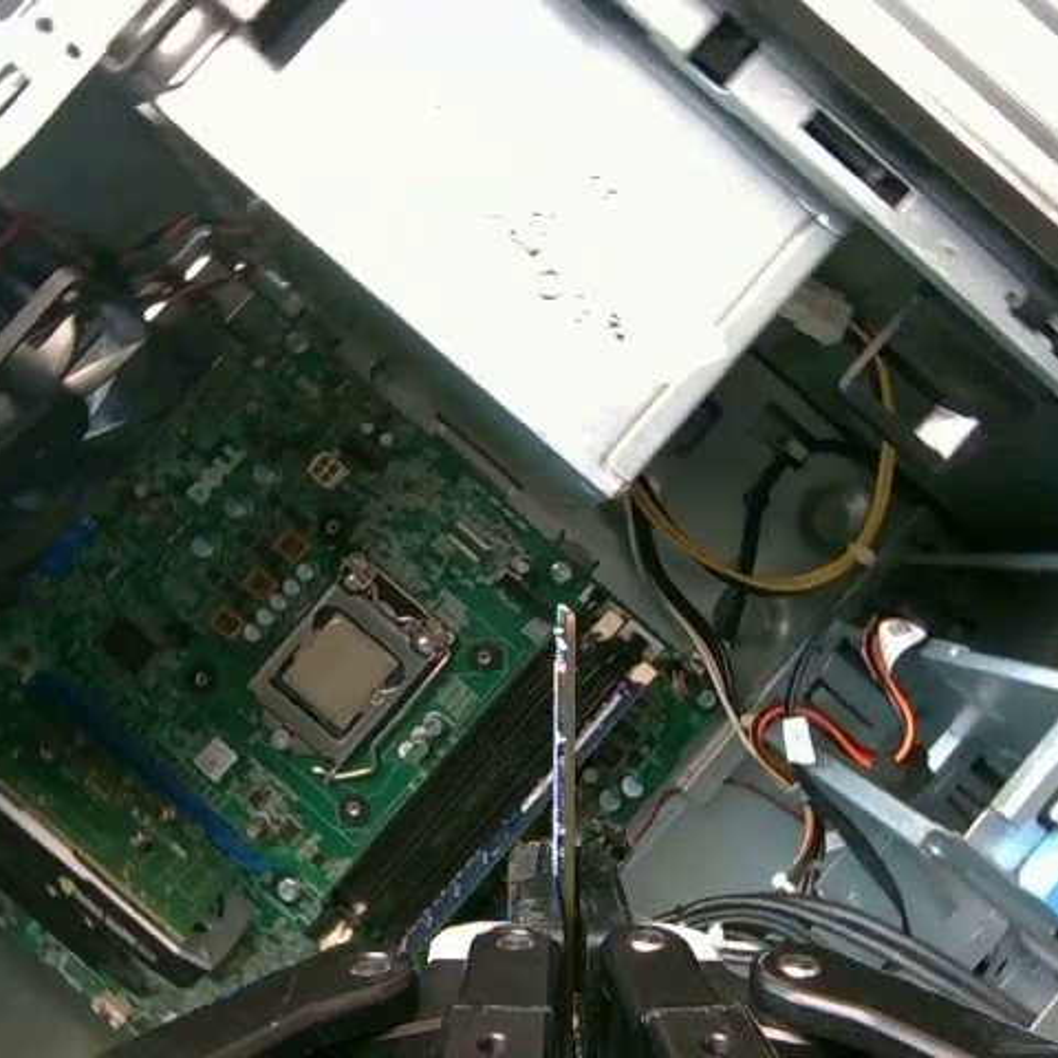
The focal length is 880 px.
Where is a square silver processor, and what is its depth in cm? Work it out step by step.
Location: (366, 649)
Opposite edges: (294, 732), (409, 596)
Size in pixels = sqrt((409 - 294)^2 + (732 - 596)^2) = 178 px
Real size: about 6.6 cm
Distance = focal length * real size / size in pixels = 880 * 6.6 / 178 = 32.6 cm
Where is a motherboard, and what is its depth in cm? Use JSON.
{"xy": [234, 743], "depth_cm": 32.7}
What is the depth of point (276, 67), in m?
0.187
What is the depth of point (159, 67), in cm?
18.5
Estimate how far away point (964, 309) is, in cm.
18.4
